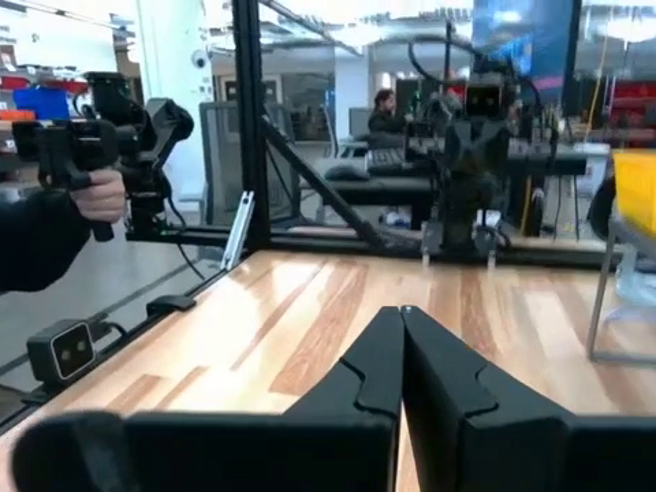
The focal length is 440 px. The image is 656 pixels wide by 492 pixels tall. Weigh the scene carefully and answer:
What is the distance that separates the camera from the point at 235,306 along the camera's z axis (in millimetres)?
598

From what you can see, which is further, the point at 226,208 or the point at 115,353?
the point at 226,208

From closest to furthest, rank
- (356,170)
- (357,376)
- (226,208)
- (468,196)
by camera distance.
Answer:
(357,376)
(468,196)
(356,170)
(226,208)

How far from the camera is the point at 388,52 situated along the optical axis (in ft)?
14.084

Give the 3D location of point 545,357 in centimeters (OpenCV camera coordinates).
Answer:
(23.1, 11.8, 45.4)

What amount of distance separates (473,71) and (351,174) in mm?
606

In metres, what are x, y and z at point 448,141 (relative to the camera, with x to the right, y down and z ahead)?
(0.151, -0.130, 0.546)

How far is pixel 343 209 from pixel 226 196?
5.212 feet

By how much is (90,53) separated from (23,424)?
5.066 metres

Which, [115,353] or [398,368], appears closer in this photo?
[398,368]

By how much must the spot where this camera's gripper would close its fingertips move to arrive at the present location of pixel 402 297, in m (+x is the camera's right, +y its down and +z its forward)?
(0.087, 0.052, 0.506)

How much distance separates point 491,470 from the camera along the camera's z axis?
49 millimetres

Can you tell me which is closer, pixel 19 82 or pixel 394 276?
pixel 394 276

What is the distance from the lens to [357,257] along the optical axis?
30.80 inches

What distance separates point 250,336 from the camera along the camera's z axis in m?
0.517

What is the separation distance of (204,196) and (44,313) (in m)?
1.410

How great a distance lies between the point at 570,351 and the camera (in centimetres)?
46.2

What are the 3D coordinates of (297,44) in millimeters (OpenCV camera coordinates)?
(-296, -1972, 4375)

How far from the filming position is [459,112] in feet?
1.857

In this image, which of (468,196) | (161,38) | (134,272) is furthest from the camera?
(161,38)

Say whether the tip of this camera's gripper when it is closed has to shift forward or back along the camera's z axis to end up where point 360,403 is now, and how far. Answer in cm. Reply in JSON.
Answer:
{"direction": "back", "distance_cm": 4.8}

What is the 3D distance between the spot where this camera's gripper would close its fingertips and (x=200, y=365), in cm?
39.7

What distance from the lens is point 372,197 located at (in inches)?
44.56

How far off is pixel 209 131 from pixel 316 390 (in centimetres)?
224.9

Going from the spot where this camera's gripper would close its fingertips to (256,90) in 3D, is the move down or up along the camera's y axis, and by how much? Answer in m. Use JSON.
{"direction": "up", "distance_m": 0.278}

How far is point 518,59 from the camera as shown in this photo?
3.611 feet

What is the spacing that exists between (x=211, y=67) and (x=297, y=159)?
3927 millimetres
